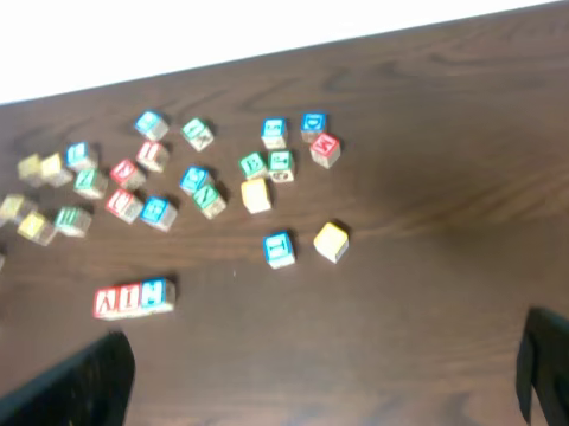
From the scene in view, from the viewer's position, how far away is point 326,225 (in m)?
0.462

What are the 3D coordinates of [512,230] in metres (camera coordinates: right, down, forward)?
(0.275, 0.021, 0.441)

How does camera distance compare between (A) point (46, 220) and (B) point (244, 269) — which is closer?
(B) point (244, 269)

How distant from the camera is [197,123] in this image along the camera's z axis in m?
0.569

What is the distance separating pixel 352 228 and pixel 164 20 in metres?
0.421

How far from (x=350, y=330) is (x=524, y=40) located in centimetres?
50.5

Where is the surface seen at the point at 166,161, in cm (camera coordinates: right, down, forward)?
(-17.4, -7.7, 58.7)

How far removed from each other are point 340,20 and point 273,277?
1.348ft

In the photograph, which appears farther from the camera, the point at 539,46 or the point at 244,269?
the point at 539,46

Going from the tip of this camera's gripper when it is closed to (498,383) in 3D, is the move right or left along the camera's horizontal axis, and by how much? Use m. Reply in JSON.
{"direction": "right", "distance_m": 0.215}

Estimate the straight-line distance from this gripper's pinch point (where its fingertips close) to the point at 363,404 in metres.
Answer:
0.359

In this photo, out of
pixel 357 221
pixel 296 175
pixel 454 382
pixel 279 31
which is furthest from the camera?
pixel 279 31

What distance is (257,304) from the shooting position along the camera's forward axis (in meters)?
0.472

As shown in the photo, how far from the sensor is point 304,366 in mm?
431

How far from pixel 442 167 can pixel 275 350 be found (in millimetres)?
314

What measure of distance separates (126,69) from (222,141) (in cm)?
23.5

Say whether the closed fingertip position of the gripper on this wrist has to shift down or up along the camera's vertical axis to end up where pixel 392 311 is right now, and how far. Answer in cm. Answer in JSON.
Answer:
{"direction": "down", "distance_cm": 7.9}

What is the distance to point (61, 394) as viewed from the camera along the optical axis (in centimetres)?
7.4

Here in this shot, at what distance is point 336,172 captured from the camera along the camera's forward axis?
0.524 metres

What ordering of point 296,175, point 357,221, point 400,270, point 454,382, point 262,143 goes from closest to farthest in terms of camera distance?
point 454,382 → point 400,270 → point 357,221 → point 296,175 → point 262,143

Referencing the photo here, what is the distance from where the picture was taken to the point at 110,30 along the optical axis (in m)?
0.598

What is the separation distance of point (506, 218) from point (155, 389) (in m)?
0.464

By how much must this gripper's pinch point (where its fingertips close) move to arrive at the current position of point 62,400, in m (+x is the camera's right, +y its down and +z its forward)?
(-0.048, 0.001, -0.020)

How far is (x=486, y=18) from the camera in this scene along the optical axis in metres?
0.584

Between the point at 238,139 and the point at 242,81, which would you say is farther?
the point at 242,81

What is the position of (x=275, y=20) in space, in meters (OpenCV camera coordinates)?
(-0.013, -0.297, 0.591)

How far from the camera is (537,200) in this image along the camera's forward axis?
0.449 m
